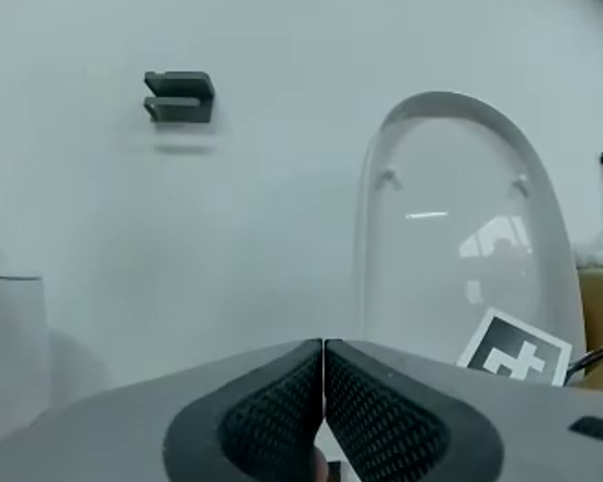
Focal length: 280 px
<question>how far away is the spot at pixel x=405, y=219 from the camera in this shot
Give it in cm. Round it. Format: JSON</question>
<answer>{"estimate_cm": 43}</answer>
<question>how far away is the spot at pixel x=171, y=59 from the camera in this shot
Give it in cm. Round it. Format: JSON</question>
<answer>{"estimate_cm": 71}</answer>
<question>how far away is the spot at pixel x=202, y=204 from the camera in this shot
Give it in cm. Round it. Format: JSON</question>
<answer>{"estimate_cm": 71}</answer>
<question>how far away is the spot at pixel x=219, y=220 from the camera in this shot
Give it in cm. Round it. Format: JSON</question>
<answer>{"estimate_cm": 71}</answer>
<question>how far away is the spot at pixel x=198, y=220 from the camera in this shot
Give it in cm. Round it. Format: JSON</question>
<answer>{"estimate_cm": 71}</answer>
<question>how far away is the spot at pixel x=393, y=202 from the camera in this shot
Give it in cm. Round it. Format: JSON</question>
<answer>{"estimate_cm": 44}</answer>
